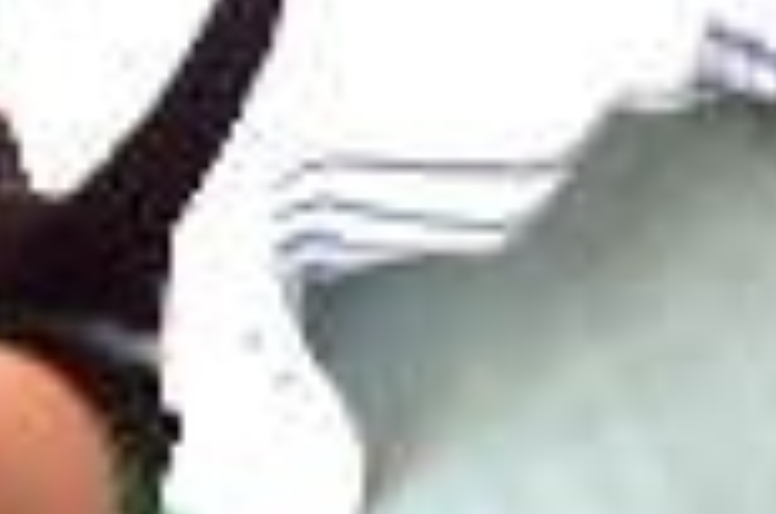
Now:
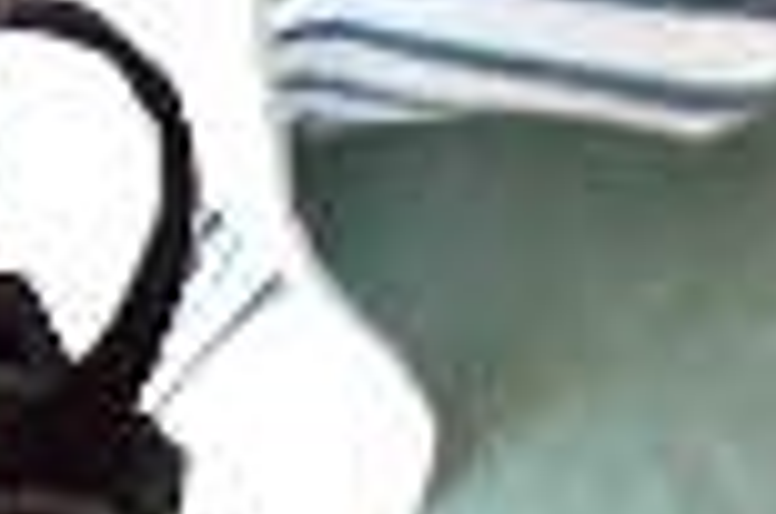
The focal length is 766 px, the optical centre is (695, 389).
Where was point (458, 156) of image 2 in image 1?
[401, 292]
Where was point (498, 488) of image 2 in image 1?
[392, 512]
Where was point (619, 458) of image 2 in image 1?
[464, 479]
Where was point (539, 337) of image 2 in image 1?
[429, 404]
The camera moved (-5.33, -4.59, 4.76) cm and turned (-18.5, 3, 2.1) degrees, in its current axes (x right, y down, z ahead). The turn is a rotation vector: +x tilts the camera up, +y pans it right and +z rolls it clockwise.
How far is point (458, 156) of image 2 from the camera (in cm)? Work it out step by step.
In image 1: (401, 292)
Lens distortion: too large to triangulate
Estimated depth ≈ 14.7 cm
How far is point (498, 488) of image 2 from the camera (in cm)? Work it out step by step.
In image 1: (392, 512)
Lens distortion: too large to triangulate
Estimated depth ≈ 14.4 cm
